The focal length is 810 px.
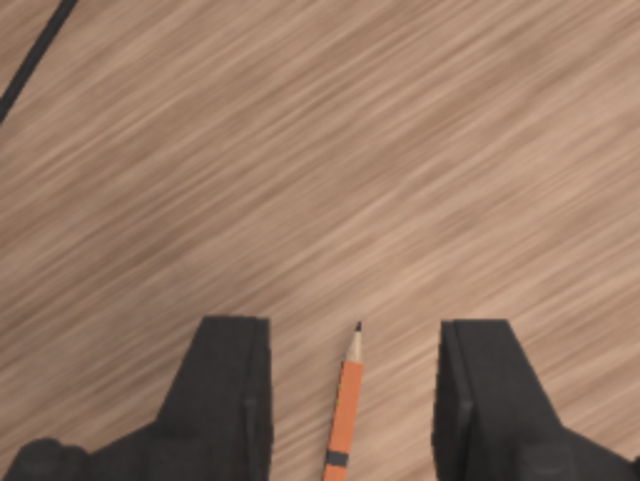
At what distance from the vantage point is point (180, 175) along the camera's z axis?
15.22 inches

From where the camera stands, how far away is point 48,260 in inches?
15.47

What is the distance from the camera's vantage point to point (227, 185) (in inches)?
14.85

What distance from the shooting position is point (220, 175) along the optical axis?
0.380 metres

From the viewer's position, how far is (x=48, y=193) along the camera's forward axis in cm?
40.6

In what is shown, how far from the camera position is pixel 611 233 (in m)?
0.319

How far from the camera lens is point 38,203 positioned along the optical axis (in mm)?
406

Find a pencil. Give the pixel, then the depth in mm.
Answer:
(334, 467), 311 mm
